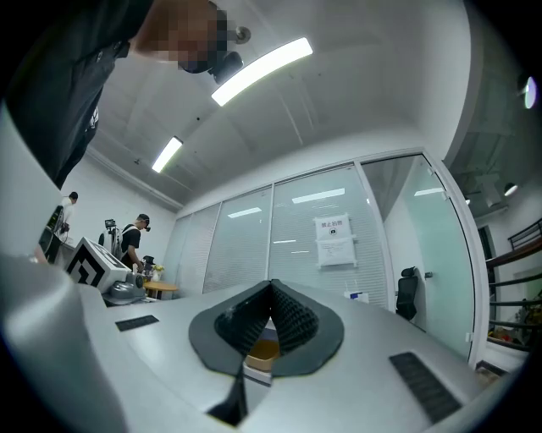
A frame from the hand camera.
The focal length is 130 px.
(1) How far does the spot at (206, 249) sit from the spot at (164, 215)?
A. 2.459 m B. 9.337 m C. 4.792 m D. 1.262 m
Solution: A. 2.459 m
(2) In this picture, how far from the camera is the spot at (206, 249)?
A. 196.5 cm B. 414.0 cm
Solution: A. 196.5 cm
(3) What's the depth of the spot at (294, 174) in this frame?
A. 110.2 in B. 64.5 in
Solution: B. 64.5 in
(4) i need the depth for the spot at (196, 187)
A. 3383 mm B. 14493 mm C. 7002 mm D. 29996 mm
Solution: A. 3383 mm
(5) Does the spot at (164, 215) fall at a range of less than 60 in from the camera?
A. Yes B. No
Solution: B. No
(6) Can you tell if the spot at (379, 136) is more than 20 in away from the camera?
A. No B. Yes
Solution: B. Yes
